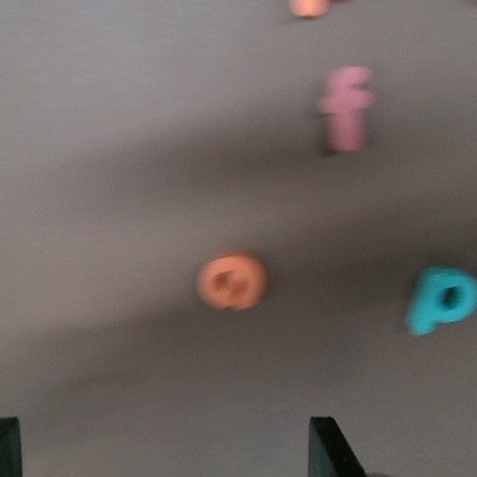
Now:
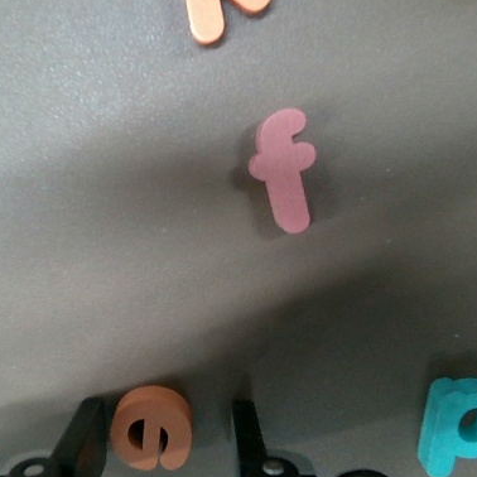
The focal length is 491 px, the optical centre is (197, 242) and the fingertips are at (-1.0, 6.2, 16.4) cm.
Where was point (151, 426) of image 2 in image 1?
[231, 276]
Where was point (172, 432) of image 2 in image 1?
[245, 283]
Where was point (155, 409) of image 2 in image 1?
[236, 265]
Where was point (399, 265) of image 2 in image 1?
[413, 183]
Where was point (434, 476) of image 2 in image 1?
[416, 333]
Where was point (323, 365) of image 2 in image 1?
[351, 249]
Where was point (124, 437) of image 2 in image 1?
[211, 282]
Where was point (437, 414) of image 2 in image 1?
[423, 288]
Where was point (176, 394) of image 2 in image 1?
[250, 258]
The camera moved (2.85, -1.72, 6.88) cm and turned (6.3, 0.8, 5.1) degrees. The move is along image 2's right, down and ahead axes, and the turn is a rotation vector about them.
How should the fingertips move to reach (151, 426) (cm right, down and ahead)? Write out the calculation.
In image 1: (231, 276)
Lens distortion: small
Without the rotation = (231, 276) rotated by (-6.3, -0.8, -5.1) degrees = (230, 328)
Shift in y = 328 - 426 = -98 px
Pixels from centre = 328 - 242 = 86 px
Depth = (focal length × move down - pixels from centre × move ahead) / shift = (491 × (-1.72) - 86 × 6.88) / (-98) = (-844.52 - 591.68) / (-98) = -1436.2 / (-98) = 14.7 cm
Right of the camera = (x - centre x) × depth / focal length = (151 - 197) × 14.7 / 491 = -1.4 cm
Down from the camera = (y - centre y) × depth / focal length = (426 - 242) × 14.7 / 491 = 5.5 cm
From the fingertips = (right, down, depth) - fingertips = (-1.4, 5.5, 14.7) - (-1.0, 6.2, 16.4) = (-0.4, -0.7, -1.7) cm
Would closing now pinch that exact spot? yes
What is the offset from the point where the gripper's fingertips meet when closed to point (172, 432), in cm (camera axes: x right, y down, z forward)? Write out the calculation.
In image 1: (245, 283)
Lens distortion: small
Without the rotation = (245, 283) rotated by (-6.3, -0.8, -5.1) degrees = (245, 334)
Shift in y = 334 - 432 = -98 px
Pixels from centre = 334 - 242 = 92 px
Depth = (focal length × move down - pixels from centre × move ahead) / shift = (491 × (-1.72) - 92 × 6.88) / (-98) = (-844.52 - 632.96) / (-98) = -1477.48 / (-98) = 15.1 cm
Right of the camera = (x - centre x) × depth / focal length = (172 - 197) × 15.1 / 491 = -0.8 cm
Down from the camera = (y - centre y) × depth / focal length = (432 - 242) × 15.1 / 491 = 5.8 cm
From the fingertips = (right, down, depth) - fingertips = (-0.8, 5.8, 15.1) - (-1.0, 6.2, 16.4) = (0.2, -0.4, -1.3) cm
Would closing now pinch that exact spot? yes
